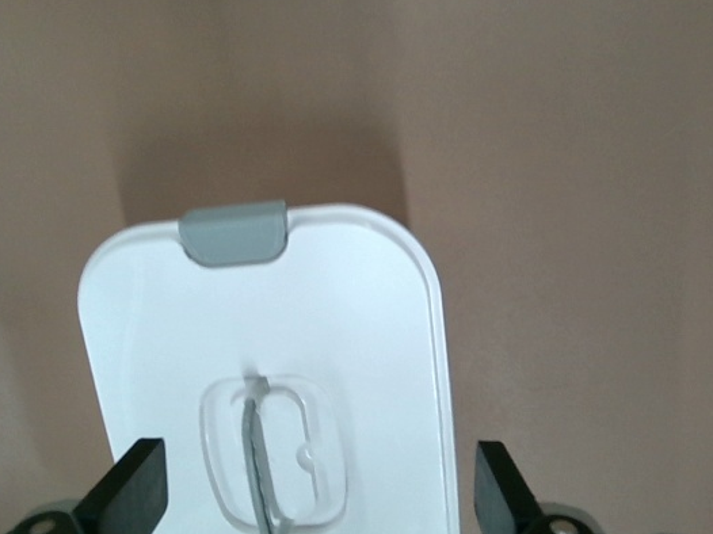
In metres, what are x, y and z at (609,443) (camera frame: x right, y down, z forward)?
(0.235, 0.165, 0.485)

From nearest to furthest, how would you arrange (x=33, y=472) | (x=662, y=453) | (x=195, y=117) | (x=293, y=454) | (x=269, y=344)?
(x=269, y=344) < (x=293, y=454) < (x=195, y=117) < (x=662, y=453) < (x=33, y=472)

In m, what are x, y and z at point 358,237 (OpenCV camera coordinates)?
(0.001, -0.017, 0.305)

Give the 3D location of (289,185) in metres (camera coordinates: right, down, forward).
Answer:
(-0.058, -0.071, 0.454)

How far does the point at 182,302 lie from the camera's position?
0.325 metres

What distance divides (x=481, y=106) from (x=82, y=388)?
1.524 feet

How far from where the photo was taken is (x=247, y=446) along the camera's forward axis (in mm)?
343

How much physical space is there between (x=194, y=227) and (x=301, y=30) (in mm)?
209

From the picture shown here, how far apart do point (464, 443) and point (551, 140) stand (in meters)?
0.286

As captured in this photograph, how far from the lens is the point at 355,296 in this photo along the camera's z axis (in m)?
0.314

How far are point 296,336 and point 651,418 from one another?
353 mm

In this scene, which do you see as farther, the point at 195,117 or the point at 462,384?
the point at 462,384

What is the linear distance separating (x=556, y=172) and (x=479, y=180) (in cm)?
6.2

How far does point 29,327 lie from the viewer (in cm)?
51.2

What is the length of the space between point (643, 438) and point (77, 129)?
1.908 feet

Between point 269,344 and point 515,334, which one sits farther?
point 515,334

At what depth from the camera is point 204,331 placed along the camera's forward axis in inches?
12.98

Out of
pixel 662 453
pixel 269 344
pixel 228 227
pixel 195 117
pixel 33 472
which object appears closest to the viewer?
pixel 228 227

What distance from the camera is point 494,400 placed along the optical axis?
485 mm

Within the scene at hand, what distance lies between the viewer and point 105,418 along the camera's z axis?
0.355 metres

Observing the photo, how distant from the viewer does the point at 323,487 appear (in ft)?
1.174

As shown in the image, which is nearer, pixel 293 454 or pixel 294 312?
pixel 294 312

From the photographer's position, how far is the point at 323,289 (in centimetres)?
31.5
